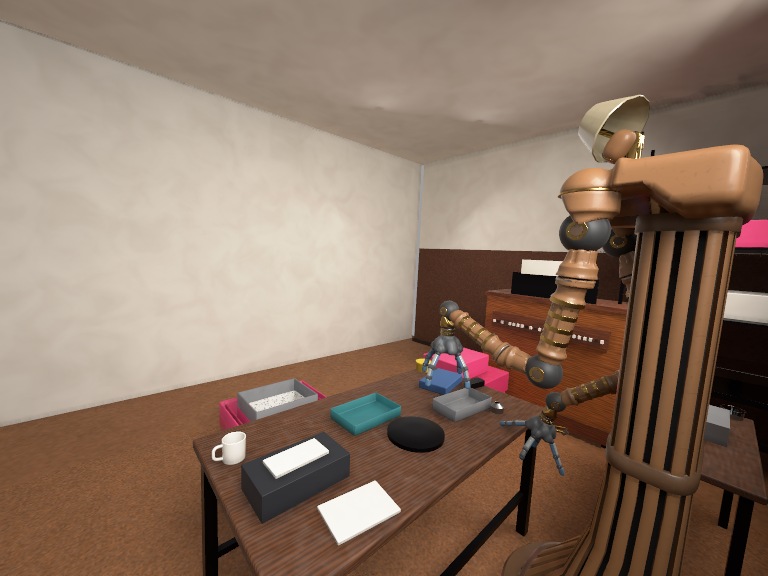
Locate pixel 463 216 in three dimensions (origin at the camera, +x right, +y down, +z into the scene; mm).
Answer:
(1253, -1126, 4929)

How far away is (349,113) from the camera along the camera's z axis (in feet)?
11.975

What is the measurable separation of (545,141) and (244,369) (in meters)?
4.777

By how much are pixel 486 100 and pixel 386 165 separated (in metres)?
2.139

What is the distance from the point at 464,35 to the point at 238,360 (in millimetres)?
3939

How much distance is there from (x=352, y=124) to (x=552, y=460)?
4.128 metres

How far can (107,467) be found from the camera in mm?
2186

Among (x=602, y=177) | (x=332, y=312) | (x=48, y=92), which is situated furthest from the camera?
(x=332, y=312)

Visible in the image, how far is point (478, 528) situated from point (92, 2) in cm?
421.6

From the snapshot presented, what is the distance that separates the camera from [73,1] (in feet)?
6.986

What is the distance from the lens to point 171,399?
318.4 cm

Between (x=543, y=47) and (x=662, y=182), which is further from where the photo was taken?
(x=543, y=47)

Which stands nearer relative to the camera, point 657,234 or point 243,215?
point 657,234

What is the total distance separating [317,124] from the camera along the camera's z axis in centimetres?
401.1

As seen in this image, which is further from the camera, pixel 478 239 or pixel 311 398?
pixel 478 239

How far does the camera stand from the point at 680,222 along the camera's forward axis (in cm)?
80.0

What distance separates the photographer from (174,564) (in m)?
1.545

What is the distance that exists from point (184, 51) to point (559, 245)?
170.77 inches

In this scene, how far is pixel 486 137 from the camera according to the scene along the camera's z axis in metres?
4.181

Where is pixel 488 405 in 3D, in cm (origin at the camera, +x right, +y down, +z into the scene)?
(56.7, 63.7, 169.6)

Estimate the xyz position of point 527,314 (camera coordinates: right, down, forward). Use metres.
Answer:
(1.428, 0.264, 3.113)

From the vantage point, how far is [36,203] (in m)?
2.590

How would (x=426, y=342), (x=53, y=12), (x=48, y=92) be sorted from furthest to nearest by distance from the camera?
(x=426, y=342) → (x=48, y=92) → (x=53, y=12)
